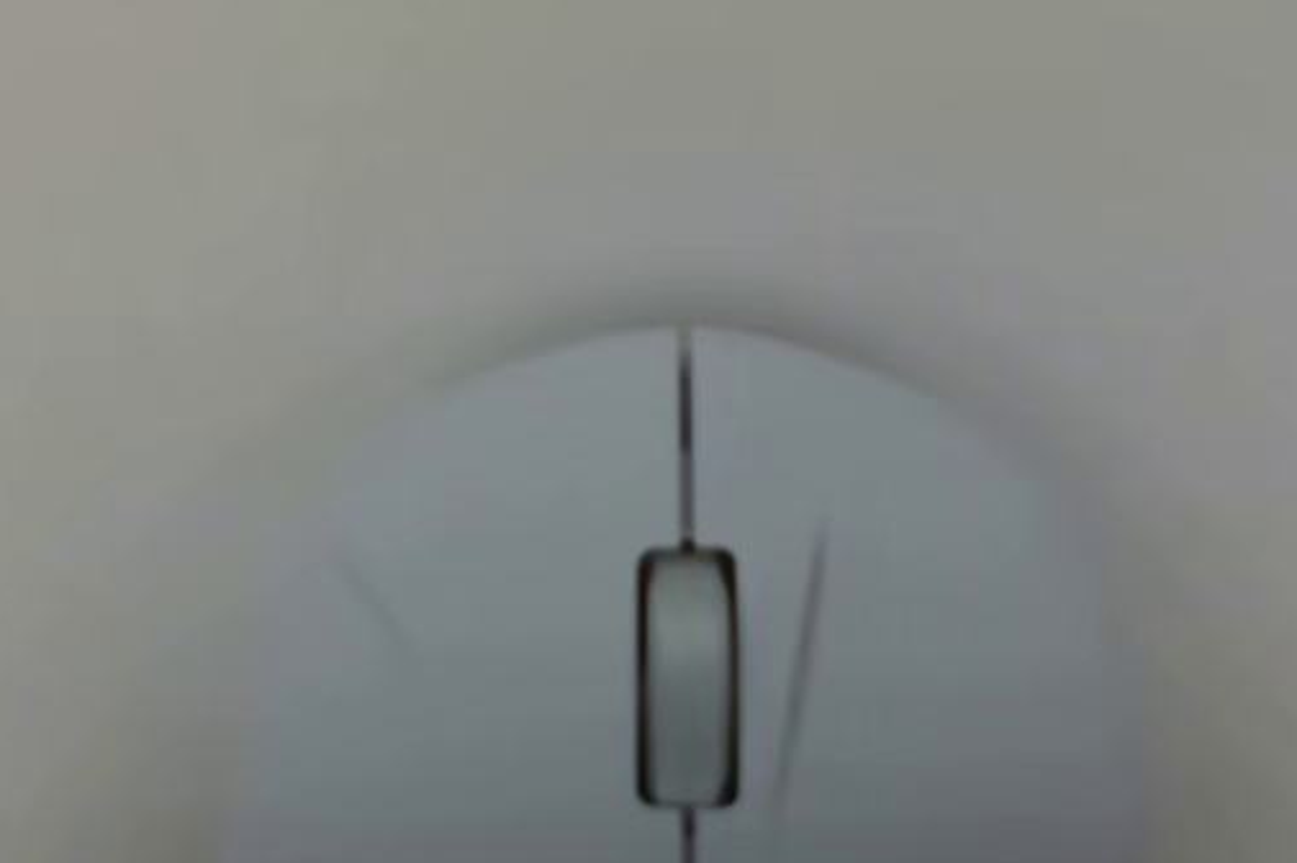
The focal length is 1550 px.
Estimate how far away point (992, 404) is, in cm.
11.6
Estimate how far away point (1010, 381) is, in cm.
11.6
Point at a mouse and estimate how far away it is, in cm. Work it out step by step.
Location: (679, 836)
Opposite edges: (232, 773), (1128, 773)
Apparent span = 1128 - 232 = 896 px
Physical span ≈ 5.8 cm
Depth = focal length * physical span / apparent span = 1550 * 5.8 / 896 = 10.0 cm
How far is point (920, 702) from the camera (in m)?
0.101
